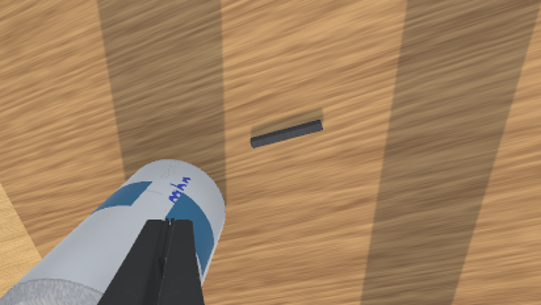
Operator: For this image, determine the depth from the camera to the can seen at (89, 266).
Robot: 0.116 meters
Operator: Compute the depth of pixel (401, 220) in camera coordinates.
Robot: 0.223 meters
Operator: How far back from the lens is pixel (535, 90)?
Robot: 0.196 meters
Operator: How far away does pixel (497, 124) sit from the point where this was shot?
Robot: 0.202 meters
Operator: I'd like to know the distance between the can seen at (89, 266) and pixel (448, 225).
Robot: 0.191 meters
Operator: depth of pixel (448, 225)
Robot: 0.222 meters
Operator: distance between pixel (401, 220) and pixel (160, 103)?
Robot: 0.154 meters
